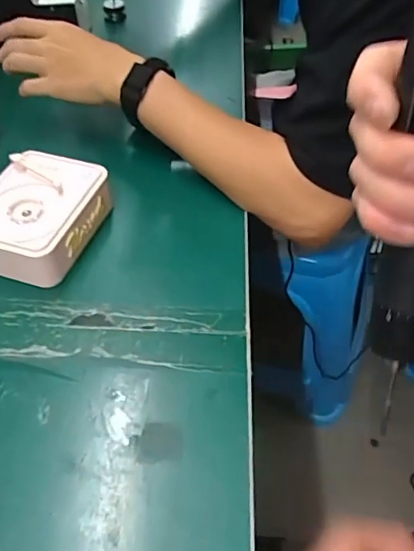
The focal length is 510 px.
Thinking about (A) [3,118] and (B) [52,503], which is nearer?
(B) [52,503]

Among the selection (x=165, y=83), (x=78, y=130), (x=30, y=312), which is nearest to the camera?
(x=30, y=312)

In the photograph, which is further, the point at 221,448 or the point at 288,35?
the point at 288,35

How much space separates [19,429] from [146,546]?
11.9 cm

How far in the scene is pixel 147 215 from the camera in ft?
1.837

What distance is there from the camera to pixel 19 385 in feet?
1.250

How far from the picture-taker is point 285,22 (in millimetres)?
2328

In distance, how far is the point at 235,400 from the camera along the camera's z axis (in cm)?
37.6

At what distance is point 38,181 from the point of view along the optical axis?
46.3 cm

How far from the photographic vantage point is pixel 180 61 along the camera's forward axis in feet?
2.691

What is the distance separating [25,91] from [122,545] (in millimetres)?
444

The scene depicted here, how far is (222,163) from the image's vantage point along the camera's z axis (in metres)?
0.489

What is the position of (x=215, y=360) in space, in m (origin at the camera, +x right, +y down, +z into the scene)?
(0.006, 0.066, 0.398)

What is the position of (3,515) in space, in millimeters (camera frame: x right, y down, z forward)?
(-127, 150, 323)

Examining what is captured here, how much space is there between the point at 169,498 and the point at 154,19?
0.731 meters

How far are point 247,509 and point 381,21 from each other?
1.237 ft

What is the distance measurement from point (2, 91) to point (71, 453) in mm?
517

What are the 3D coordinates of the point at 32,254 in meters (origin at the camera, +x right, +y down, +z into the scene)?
(-0.143, -0.018, 0.414)

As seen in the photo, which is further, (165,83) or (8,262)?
(165,83)

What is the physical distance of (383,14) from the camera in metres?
0.403

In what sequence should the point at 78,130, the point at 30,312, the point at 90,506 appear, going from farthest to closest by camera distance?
1. the point at 78,130
2. the point at 30,312
3. the point at 90,506

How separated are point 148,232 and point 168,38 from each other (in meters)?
0.417

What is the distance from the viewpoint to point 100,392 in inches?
14.95
